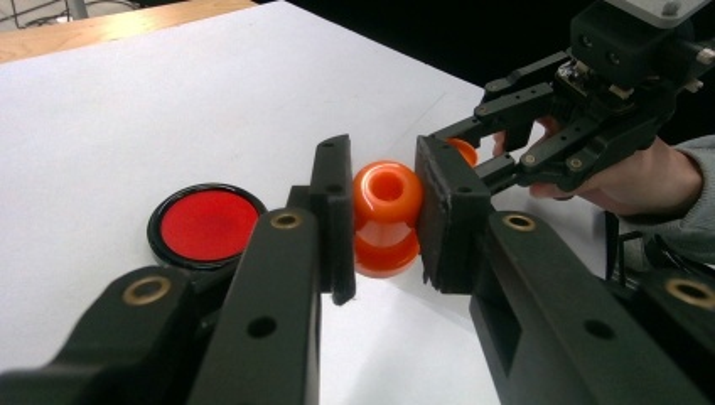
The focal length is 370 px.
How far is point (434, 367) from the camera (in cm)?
19.7
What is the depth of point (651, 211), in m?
0.25
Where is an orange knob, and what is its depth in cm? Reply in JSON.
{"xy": [385, 183], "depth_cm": 10.2}
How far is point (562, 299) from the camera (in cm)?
5.6
